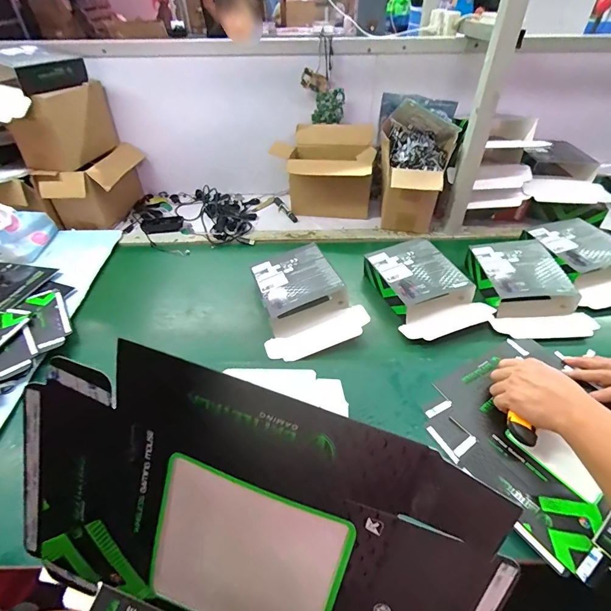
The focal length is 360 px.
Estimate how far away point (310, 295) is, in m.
0.682
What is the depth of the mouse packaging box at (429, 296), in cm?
75.2
